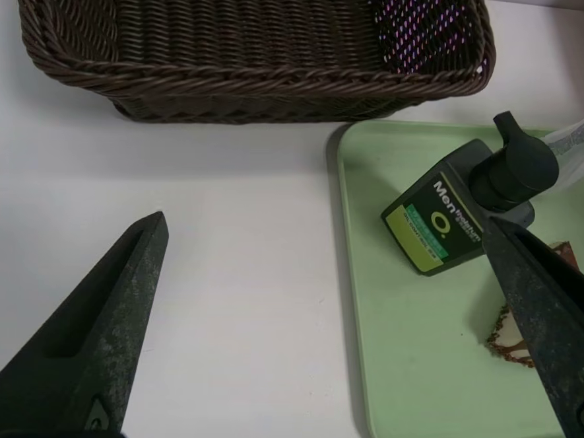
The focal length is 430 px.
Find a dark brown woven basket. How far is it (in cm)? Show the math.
Position in the image: (238, 73)
Opposite edges: (33, 62), (495, 62)
Size in the image = 495 - 33 = 462 px
Actual size ≈ 28.6 cm
Distance = focal length × actual size / size in the image = 430 × 28.6 / 462 = 26.6 cm
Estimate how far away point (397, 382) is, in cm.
30.9
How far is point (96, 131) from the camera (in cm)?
32.6
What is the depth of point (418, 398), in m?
0.308
